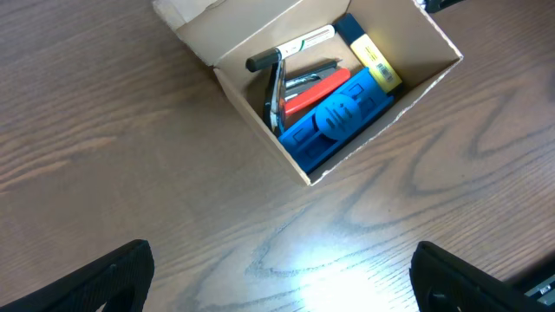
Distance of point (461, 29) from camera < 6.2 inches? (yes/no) no
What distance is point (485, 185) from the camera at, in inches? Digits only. 13.9
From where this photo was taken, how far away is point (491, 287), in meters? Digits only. 0.063
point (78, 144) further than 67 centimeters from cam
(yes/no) no
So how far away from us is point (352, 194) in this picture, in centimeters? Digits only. 34.4
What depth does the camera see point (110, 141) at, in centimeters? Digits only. 33.8
